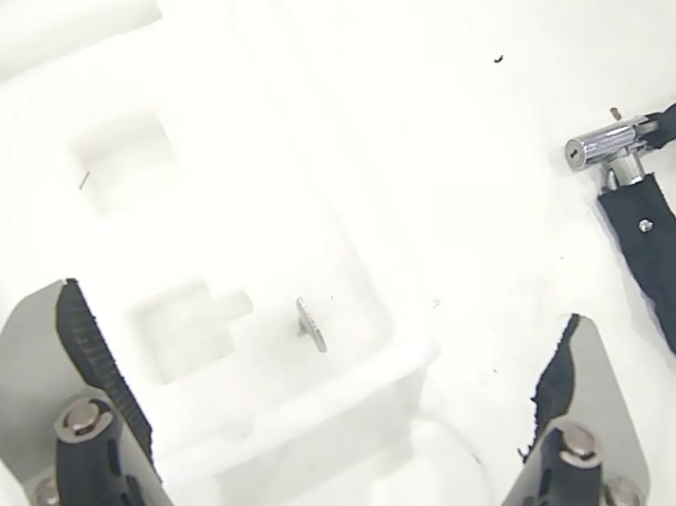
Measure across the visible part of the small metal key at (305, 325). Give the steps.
Real size ≈ 2.5 cm
Opposite edges: (296, 308), (321, 352)
Size in pixels = sqrt((321 - 296)^2 + (352 - 308)^2) = 51 px
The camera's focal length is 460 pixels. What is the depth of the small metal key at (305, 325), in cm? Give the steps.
Distance from the camera = focal length * real size / size in pixels = 460 * 2.5 / 51 = 22.5 cm
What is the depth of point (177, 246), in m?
0.229
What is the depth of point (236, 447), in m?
0.212
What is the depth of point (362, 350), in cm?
21.7
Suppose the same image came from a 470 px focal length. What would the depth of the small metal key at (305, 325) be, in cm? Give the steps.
Distance from the camera = focal length * real size / size in pixels = 470 * 2.5 / 51 = 23.0 cm
